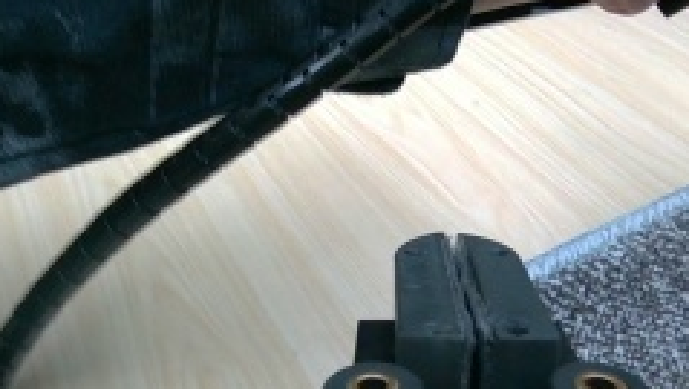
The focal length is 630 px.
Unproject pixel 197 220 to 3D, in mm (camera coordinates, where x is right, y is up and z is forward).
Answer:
(-74, -14, 327)

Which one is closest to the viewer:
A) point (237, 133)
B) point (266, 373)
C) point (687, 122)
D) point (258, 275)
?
point (237, 133)

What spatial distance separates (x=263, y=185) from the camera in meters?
0.350

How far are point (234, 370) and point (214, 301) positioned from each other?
1.57 inches

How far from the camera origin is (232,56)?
160mm

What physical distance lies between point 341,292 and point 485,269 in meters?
0.202

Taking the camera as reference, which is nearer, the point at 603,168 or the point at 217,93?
the point at 217,93

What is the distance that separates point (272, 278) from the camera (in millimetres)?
298

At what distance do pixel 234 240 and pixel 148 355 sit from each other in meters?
0.074

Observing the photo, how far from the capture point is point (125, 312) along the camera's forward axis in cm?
28.1

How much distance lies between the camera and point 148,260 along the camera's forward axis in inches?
12.01

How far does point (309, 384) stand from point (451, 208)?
133 mm

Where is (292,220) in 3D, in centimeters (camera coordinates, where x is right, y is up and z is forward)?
(-2.6, -1.4, 32.9)

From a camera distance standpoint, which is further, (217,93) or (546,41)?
(546,41)

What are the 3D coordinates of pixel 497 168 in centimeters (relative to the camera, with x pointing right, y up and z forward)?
(9.1, 1.5, 36.9)

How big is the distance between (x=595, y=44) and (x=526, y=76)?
93 millimetres

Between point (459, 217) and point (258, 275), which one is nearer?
point (258, 275)

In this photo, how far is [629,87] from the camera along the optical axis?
17.78 inches

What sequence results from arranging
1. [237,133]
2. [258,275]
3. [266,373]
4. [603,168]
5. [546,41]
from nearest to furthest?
1. [237,133]
2. [266,373]
3. [258,275]
4. [603,168]
5. [546,41]

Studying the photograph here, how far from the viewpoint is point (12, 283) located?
11.47 inches

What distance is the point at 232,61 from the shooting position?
160mm

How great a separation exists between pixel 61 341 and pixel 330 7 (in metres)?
0.193

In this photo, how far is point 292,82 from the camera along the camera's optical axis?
0.144m
